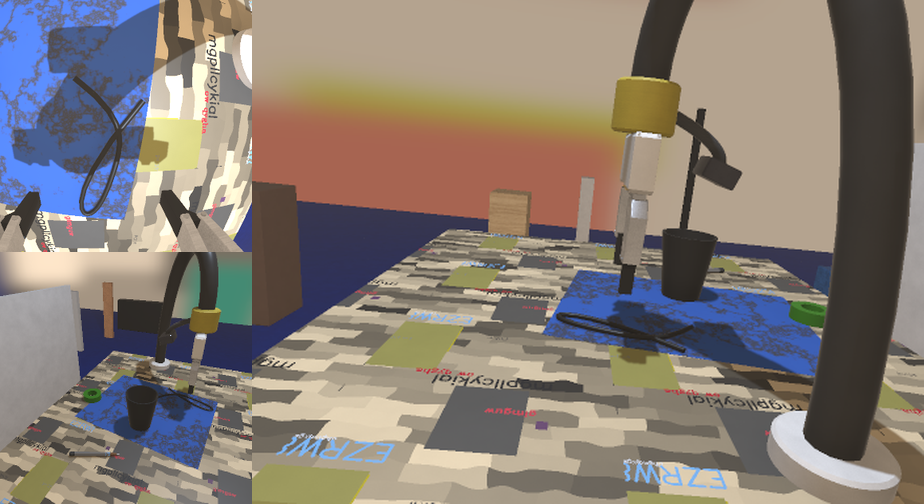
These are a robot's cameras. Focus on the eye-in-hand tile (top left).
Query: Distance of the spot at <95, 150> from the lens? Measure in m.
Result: It's 0.200 m away.
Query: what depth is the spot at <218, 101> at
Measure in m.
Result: About 0.211 m from the camera.
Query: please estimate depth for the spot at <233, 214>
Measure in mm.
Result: 265 mm or so.
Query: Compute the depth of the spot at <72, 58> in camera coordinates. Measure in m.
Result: The depth is 0.175 m.
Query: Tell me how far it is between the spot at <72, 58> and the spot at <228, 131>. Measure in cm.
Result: ~22.2 cm
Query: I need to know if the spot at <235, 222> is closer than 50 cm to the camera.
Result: Yes.
